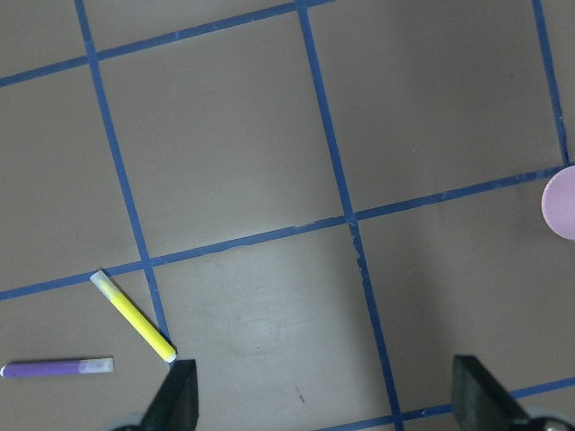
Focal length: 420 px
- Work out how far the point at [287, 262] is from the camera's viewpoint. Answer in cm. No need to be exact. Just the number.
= 47
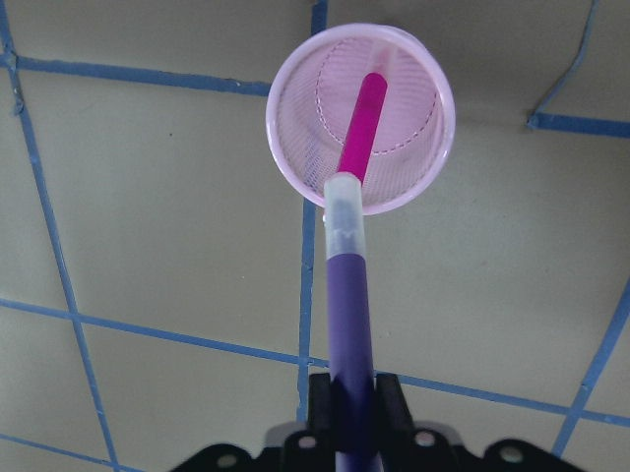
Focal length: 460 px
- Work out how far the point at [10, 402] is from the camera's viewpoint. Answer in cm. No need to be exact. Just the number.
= 56
